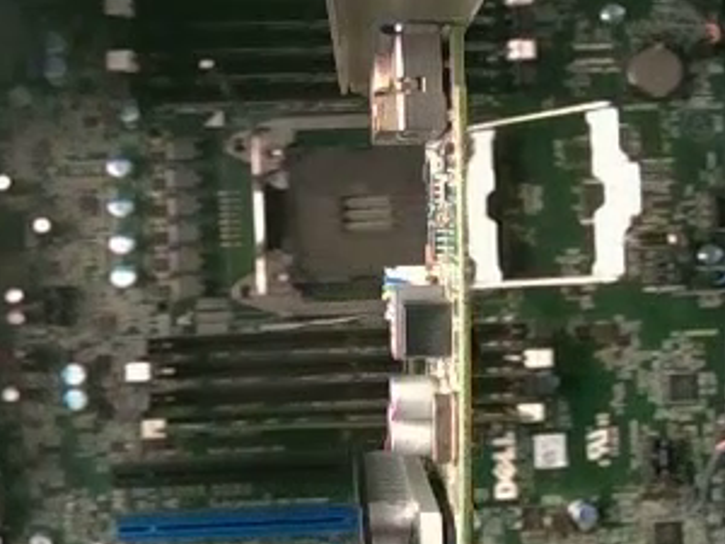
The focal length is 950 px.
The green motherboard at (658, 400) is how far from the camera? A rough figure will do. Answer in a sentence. Seen from the camera, the green motherboard at (658, 400) lies at a depth of 371 millimetres.
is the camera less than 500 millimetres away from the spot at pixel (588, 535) Yes
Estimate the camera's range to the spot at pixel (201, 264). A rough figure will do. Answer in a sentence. The spot at pixel (201, 264) lies at roughly 364 millimetres from the camera.
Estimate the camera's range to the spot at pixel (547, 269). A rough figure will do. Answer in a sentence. Along the camera's viewing axis, the spot at pixel (547, 269) is 371 millimetres out.
